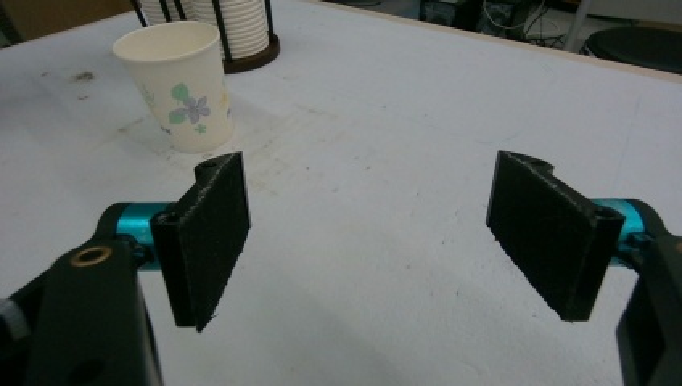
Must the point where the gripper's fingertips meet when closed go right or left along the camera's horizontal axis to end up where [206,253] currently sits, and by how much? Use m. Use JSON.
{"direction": "left", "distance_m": 0.041}

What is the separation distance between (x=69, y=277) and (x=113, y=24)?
597 mm

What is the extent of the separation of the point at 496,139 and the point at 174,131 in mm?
249

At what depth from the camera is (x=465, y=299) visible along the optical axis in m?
0.179

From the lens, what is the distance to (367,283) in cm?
18.8

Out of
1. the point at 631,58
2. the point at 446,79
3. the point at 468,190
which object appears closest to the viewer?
the point at 468,190

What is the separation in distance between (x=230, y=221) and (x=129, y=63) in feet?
0.615

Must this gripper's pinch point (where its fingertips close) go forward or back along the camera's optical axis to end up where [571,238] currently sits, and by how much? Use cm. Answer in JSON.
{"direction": "back", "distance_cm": 3.6}

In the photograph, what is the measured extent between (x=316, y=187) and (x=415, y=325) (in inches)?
4.50

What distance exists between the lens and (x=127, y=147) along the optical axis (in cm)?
28.8

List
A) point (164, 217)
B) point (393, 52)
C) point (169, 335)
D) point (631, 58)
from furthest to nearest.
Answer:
point (631, 58) → point (393, 52) → point (169, 335) → point (164, 217)

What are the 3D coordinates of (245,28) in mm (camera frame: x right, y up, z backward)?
(-101, 174, -369)

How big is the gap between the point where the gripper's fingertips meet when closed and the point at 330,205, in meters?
0.120

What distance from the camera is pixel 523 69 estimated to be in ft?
1.182

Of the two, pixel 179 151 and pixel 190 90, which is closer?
pixel 190 90

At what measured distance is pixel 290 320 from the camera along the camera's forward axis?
17.5 cm

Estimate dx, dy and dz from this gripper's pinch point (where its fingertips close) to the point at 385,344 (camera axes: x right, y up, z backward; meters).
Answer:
(0.012, -0.066, -0.052)

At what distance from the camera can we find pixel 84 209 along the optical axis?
9.31 inches

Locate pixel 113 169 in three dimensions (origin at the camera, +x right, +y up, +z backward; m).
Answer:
(-0.174, 0.018, -0.266)

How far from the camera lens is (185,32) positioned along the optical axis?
26.7 cm

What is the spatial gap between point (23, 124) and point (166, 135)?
5.72 inches

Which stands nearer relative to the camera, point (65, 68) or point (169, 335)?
point (169, 335)

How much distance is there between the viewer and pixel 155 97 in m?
0.241

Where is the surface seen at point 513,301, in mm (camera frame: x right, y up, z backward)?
(89, -56, -178)

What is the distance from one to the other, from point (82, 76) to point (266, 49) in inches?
8.15

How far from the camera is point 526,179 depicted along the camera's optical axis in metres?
0.092

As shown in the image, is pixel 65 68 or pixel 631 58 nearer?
pixel 65 68
